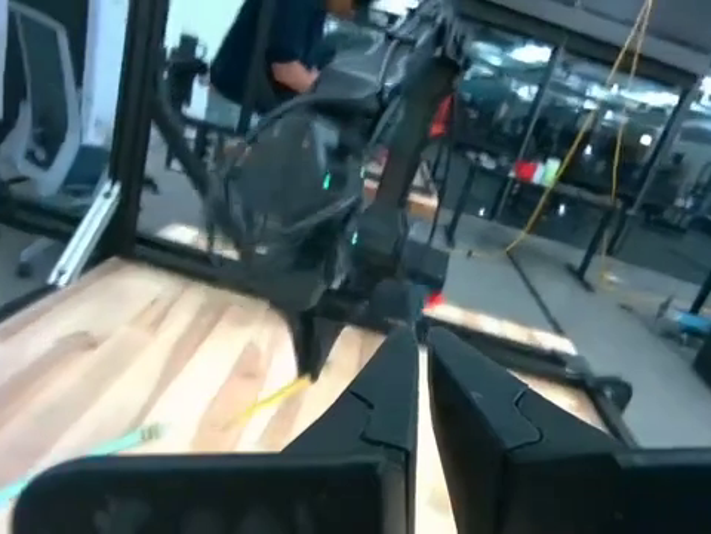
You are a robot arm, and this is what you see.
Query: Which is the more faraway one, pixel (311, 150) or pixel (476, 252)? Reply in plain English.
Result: Depth comparison of pixel (311, 150) and pixel (476, 252): the farther is pixel (476, 252).
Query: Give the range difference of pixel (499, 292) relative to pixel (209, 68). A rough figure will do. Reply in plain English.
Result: Pixel (499, 292) is more remote from the camera than pixel (209, 68) by 1.6 m.
